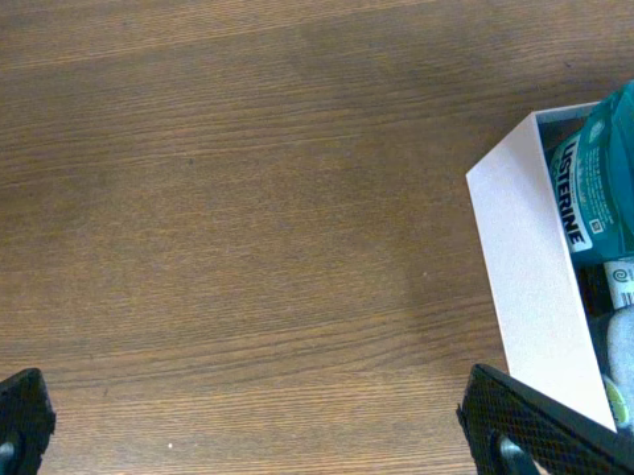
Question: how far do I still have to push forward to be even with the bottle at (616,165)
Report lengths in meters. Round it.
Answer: Around 0.11 m forward.

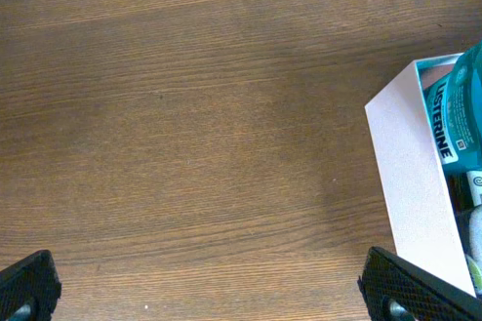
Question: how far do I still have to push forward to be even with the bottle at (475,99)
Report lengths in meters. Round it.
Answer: Around 0.11 m forward.

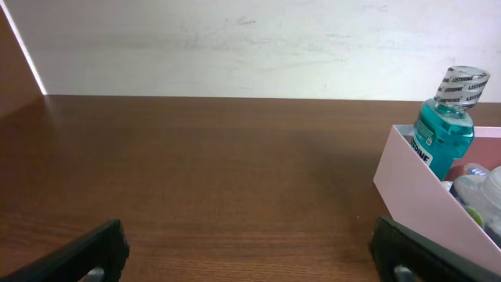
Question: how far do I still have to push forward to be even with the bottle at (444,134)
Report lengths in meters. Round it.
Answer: Around 0.15 m forward.

